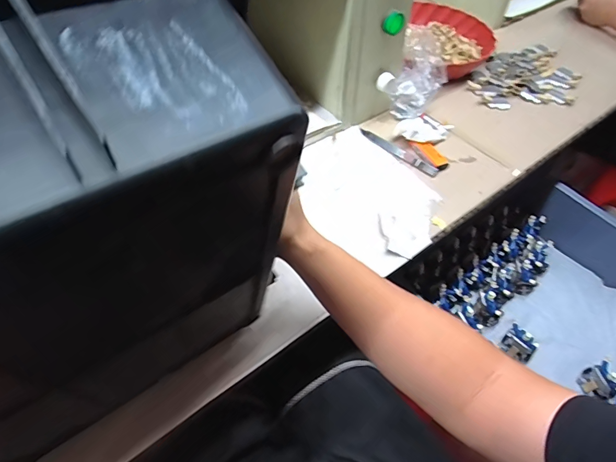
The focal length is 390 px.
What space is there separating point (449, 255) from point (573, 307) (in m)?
0.24

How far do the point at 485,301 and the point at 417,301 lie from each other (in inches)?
14.03

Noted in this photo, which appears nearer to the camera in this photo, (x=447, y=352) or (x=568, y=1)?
(x=447, y=352)

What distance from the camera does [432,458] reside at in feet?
1.31

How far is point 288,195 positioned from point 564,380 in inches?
25.05

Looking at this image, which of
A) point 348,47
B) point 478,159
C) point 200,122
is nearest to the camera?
point 200,122

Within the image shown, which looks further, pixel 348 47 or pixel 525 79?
pixel 525 79

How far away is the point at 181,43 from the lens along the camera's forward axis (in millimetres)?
152

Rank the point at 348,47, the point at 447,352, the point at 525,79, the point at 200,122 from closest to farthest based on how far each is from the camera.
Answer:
the point at 200,122
the point at 447,352
the point at 348,47
the point at 525,79

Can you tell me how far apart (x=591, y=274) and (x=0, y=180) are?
0.86 m

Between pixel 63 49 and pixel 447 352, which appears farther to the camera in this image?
pixel 447 352

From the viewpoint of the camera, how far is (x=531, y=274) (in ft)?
2.20

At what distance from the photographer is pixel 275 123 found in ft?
0.49

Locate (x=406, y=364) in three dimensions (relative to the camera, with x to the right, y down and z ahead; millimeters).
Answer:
(83, 112, 325)

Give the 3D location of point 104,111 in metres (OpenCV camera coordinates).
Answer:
(-0.066, -0.039, 0.132)

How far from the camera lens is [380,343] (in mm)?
328

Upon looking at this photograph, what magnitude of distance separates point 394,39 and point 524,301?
19.41 inches

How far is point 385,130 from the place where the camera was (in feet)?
1.91

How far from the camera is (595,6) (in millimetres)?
837

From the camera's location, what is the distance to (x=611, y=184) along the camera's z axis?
104.0 centimetres

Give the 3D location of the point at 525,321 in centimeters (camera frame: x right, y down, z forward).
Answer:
(36.9, 15.3, 64.1)

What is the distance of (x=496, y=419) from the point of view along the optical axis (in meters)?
0.30

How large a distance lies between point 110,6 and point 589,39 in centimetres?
96.8
